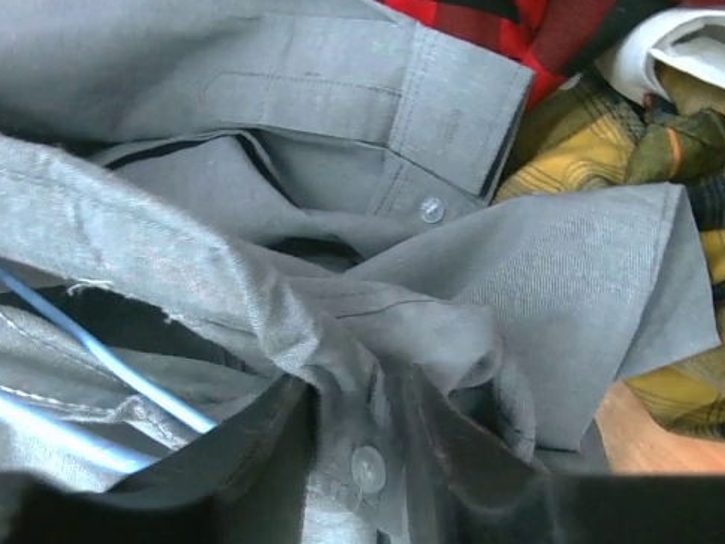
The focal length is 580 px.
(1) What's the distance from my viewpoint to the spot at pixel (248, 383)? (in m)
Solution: approx. 0.155 m
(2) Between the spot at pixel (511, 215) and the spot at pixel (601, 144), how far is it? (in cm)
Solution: approx. 6.0 cm
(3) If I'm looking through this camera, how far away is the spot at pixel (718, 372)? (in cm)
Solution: approx. 19.7 cm
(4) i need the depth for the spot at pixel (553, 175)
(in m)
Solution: approx. 0.236 m
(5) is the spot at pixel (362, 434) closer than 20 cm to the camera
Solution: yes
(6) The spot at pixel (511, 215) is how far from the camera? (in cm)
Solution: approx. 21.8 cm
